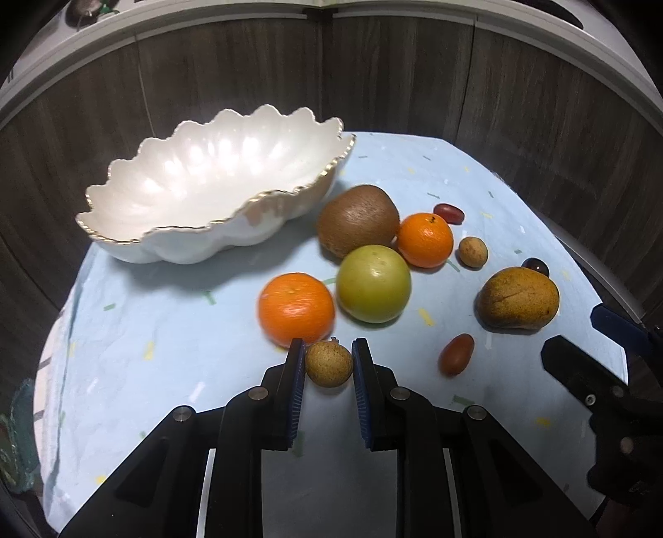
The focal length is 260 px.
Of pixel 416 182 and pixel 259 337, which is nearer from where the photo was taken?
pixel 259 337

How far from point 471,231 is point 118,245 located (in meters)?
0.301

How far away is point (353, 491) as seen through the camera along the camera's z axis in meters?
0.096

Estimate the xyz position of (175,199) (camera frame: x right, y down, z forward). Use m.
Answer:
(-0.184, -0.099, 0.254)

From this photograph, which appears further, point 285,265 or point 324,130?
point 324,130

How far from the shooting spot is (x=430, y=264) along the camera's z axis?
18.3 centimetres

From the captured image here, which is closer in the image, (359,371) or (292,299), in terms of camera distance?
(359,371)

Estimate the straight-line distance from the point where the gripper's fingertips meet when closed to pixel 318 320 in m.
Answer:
0.016

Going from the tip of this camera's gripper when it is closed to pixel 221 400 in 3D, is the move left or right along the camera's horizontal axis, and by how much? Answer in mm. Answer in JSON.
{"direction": "left", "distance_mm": 62}

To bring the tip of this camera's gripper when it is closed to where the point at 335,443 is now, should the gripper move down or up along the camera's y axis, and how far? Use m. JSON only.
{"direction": "down", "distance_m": 0.050}

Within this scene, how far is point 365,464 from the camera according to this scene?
4.19 inches

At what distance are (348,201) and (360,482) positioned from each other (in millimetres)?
176

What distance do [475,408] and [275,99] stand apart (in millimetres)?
662

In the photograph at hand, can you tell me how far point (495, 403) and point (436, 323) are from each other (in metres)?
0.070

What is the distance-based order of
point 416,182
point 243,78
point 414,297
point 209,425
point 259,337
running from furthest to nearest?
1. point 243,78
2. point 416,182
3. point 414,297
4. point 259,337
5. point 209,425

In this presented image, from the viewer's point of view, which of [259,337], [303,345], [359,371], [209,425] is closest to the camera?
[209,425]

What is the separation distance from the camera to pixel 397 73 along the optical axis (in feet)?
1.278

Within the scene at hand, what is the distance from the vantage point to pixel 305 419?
12.3cm

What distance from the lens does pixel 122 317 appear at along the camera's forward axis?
0.512ft

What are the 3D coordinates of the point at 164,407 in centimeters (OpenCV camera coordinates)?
(-10.1, 7.7, 11.9)

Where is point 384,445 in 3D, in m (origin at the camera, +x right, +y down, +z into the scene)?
(0.017, 0.050, 0.065)

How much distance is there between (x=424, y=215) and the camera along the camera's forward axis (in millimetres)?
184

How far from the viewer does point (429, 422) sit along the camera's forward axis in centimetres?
6.3

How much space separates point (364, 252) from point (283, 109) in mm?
572

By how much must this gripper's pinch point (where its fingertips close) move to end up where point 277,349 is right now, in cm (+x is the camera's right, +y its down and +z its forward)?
(-3.2, 0.7, 2.1)

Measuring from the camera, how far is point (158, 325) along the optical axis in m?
0.156

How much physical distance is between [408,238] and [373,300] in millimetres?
67
